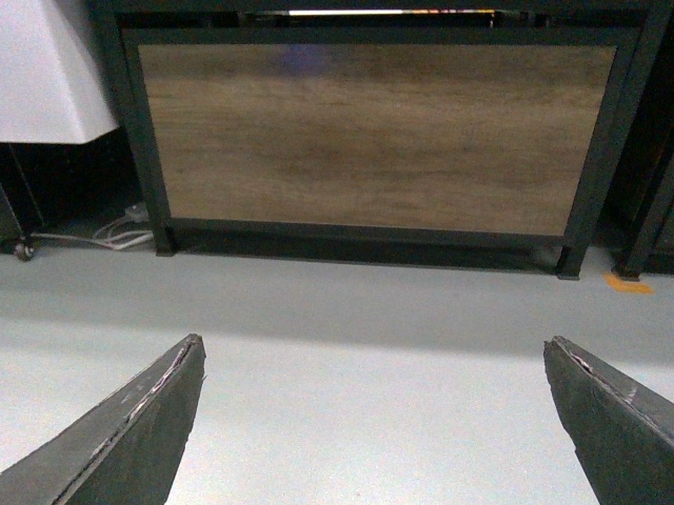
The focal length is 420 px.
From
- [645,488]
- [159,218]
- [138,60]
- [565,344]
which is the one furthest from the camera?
[159,218]

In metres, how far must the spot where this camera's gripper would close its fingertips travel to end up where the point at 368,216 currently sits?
0.962

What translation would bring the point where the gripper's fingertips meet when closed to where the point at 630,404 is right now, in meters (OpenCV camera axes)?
(0.045, 0.004, -0.026)

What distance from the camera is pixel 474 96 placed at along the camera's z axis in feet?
2.864

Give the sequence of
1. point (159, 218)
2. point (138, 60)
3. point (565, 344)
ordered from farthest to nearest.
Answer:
point (159, 218), point (138, 60), point (565, 344)

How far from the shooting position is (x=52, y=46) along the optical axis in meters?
0.841

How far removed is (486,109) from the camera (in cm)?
88.4

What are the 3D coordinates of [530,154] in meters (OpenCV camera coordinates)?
(0.428, -0.230, 0.925)

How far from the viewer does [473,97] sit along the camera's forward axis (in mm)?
874

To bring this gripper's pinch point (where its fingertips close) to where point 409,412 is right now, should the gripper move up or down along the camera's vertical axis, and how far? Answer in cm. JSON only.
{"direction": "down", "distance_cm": 24.5}

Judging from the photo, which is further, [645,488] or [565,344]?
[565,344]

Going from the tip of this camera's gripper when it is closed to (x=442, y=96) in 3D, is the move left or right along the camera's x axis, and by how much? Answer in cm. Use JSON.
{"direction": "right", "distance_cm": 21.5}

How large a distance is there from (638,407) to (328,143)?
0.937 m

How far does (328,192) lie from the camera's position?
102.7 cm

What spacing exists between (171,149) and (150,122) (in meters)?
0.075

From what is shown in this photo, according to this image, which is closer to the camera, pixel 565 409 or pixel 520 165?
pixel 565 409

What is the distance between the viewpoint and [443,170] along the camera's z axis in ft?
3.170

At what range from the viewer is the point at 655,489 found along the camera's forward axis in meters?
0.070

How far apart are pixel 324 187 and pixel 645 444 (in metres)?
0.976

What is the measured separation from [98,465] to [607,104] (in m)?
1.049

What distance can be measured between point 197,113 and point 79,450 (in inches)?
39.52

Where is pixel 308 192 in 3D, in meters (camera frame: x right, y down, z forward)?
(-0.071, -0.162, 1.033)

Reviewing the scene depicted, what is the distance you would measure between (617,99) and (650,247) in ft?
1.402

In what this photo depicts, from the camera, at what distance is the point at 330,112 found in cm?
92.2

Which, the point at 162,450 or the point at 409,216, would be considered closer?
the point at 162,450

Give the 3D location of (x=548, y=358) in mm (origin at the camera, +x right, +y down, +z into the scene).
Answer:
(51, 24, 101)

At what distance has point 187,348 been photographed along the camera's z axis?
91 mm
